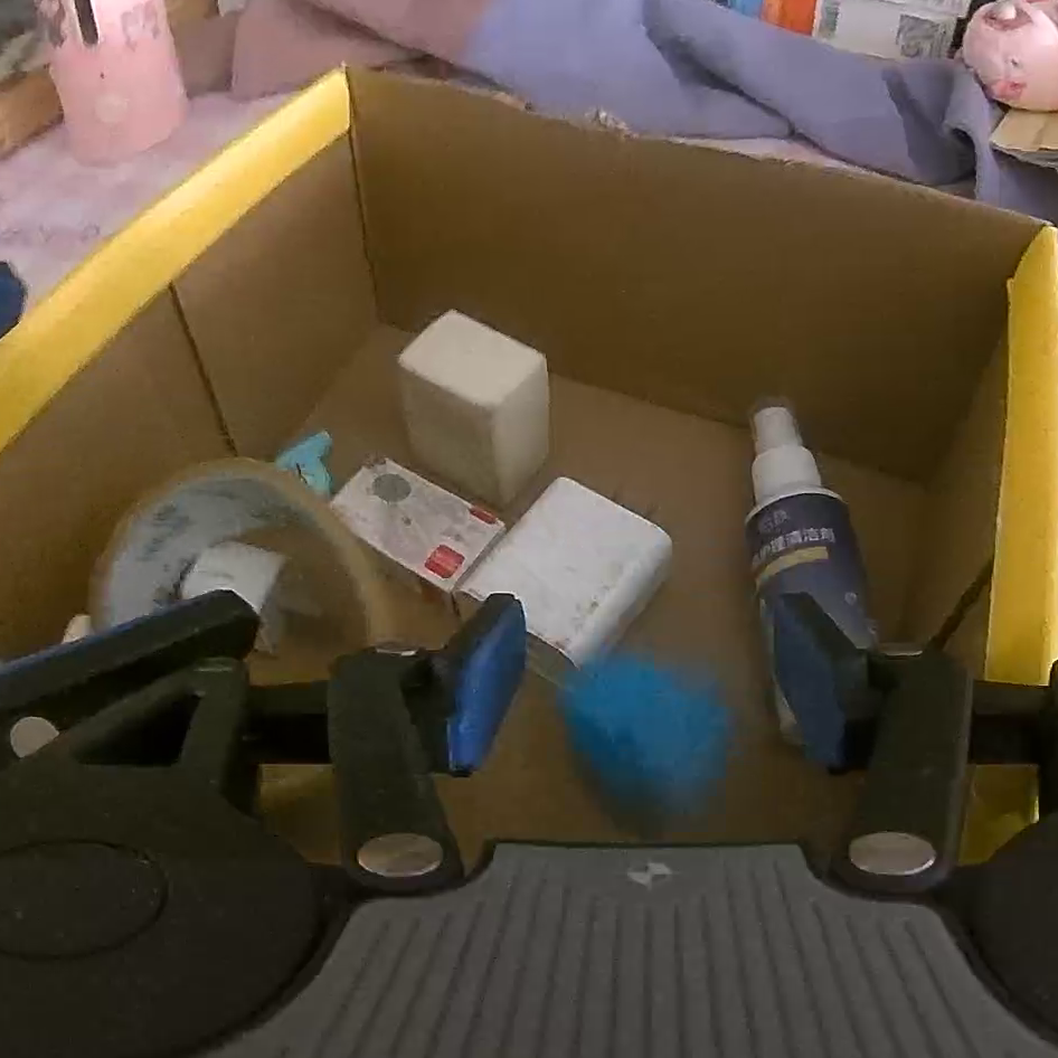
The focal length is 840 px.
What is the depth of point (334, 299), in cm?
30.1
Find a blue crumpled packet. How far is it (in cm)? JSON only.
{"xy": [649, 733], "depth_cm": 21.0}
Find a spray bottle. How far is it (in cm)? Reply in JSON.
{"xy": [802, 531], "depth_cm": 24.3}
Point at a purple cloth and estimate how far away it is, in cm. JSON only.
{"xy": [672, 48], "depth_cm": 46.7}
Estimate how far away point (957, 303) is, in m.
0.238
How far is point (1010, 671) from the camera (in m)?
0.133
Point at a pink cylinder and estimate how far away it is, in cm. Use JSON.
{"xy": [113, 26], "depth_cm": 37.8}
